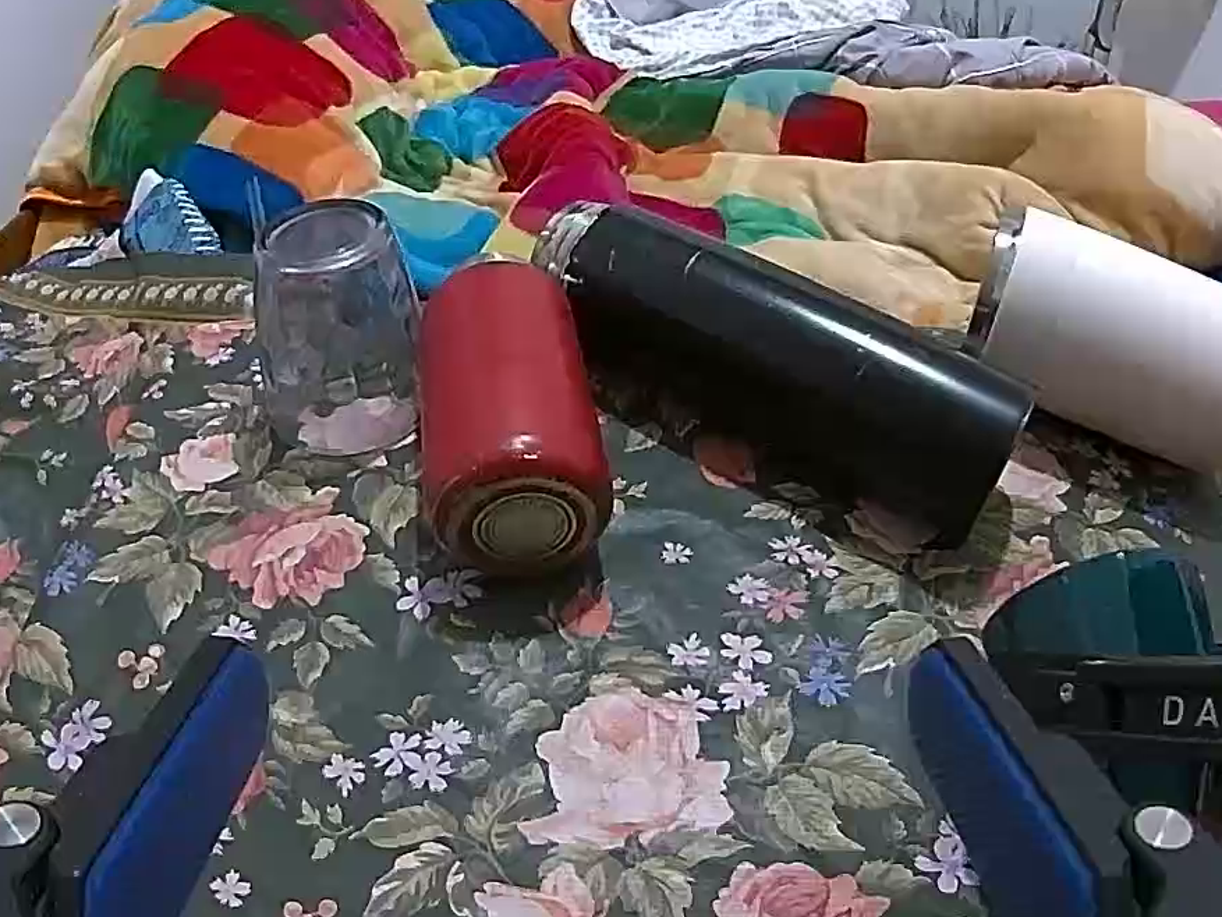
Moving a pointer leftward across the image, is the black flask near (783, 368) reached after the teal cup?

Yes.

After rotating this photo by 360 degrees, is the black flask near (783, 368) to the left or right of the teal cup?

Left.

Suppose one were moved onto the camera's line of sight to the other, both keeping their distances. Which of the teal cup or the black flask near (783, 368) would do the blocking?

The teal cup.

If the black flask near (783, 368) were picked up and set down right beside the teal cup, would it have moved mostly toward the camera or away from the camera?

Toward the camera.

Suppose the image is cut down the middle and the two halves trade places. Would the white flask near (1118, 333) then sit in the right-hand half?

No.

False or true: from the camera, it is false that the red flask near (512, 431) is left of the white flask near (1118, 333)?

False.

